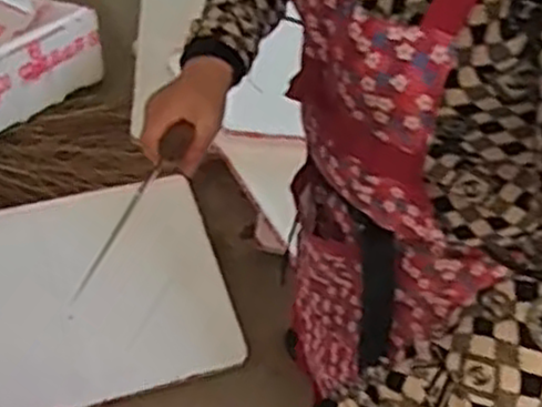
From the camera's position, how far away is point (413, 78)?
60.6 centimetres

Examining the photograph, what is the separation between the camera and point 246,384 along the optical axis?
1.55 meters

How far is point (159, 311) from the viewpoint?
1.55 meters

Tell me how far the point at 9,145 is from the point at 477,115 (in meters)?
1.27

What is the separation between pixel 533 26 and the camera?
21.19 inches

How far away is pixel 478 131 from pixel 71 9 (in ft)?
4.73

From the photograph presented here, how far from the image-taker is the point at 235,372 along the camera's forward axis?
154.9cm

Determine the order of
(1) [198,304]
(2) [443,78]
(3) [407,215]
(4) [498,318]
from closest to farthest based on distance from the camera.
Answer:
(4) [498,318]
(2) [443,78]
(3) [407,215]
(1) [198,304]

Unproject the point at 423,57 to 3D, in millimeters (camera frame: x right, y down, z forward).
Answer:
(109, -105, 598)

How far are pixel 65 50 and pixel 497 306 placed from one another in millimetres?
1433

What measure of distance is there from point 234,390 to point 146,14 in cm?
89.4

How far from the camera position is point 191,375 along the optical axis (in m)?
1.53

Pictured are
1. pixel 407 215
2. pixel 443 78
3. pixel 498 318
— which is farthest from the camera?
pixel 407 215

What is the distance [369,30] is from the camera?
24.04 inches

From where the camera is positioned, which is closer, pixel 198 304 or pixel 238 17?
pixel 238 17

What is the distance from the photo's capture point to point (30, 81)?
1.71 metres

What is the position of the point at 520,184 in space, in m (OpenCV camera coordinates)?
(0.199, -0.016, 0.682)

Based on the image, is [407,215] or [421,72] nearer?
[421,72]

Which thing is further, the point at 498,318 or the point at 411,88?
the point at 411,88

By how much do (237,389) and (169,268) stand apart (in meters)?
0.26

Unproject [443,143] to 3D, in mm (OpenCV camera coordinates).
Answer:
(131, -46, 640)

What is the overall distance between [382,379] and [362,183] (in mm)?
226

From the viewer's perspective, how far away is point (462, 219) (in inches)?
28.06
